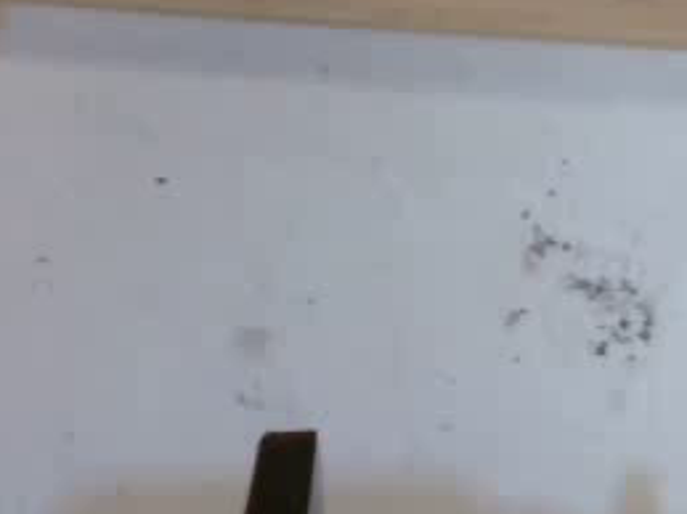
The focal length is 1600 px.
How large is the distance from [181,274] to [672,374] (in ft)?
0.369

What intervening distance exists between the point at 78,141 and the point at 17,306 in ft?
0.132

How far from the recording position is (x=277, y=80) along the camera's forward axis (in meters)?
0.370

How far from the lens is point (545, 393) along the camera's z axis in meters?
0.356

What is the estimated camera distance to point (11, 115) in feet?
1.230

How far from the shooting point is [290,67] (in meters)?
0.370

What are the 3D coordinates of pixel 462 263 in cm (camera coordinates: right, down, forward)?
(2.7, 0.2, 36.1)

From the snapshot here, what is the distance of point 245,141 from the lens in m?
0.369

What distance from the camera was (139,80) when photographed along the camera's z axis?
373 millimetres

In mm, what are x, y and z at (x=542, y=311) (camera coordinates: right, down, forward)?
(45, 12, 358)

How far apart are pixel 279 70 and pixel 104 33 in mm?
42

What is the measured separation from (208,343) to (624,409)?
94 millimetres

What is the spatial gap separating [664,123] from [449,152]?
4.9 centimetres

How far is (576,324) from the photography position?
35.7cm

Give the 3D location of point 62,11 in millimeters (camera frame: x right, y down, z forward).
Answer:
(-66, -58, 377)

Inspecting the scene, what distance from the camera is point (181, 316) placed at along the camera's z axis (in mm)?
365

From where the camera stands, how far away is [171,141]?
37.1 cm

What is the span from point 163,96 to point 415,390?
90 mm
